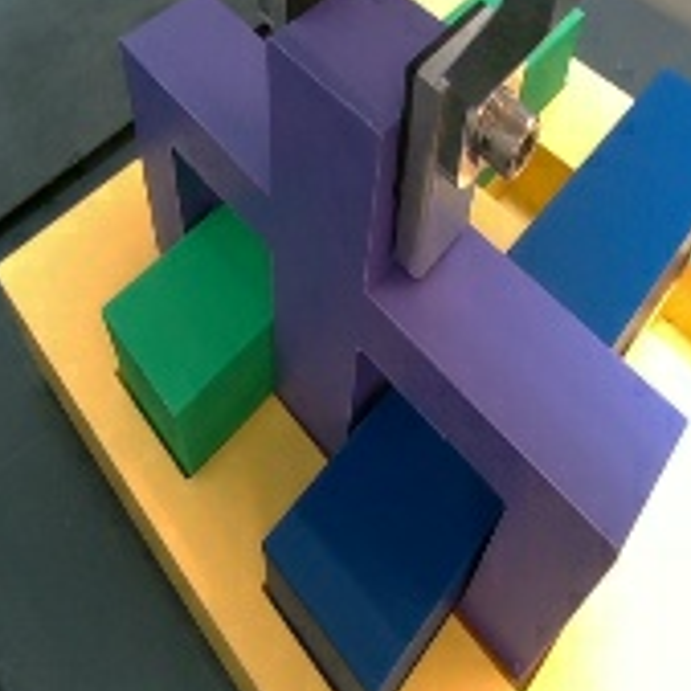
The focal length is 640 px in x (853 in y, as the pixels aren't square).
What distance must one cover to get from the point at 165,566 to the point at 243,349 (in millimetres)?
72

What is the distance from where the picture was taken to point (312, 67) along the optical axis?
0.121m

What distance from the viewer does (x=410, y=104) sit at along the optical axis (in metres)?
0.115

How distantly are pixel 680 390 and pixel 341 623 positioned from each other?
0.130 metres

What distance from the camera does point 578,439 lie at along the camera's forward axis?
13.0 cm

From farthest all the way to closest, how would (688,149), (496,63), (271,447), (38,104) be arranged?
(38,104) > (688,149) > (271,447) > (496,63)

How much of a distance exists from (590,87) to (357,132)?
0.193 m

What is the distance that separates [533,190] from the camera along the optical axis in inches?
10.71

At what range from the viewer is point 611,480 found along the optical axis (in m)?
0.126

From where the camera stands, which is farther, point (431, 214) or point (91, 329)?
point (91, 329)

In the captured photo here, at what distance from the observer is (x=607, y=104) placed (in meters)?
0.268

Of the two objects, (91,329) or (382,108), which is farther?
(91,329)

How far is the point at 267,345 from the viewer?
188mm

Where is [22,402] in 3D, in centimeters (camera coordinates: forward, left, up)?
(26.1, 13.4, -1.8)

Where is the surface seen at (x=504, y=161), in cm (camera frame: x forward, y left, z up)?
(11.1, -2.8, 2.4)

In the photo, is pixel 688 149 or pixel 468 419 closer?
pixel 468 419

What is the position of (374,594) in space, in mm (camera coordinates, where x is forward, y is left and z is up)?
(149, -6, -43)

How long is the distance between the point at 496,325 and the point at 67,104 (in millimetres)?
255

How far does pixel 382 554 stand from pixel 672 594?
0.284 feet

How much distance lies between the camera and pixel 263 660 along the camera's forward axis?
17.0 cm

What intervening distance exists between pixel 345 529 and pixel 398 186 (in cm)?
6.4

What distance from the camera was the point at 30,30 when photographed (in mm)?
298

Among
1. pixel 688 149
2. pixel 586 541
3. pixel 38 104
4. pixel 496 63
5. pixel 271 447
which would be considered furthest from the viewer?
pixel 38 104
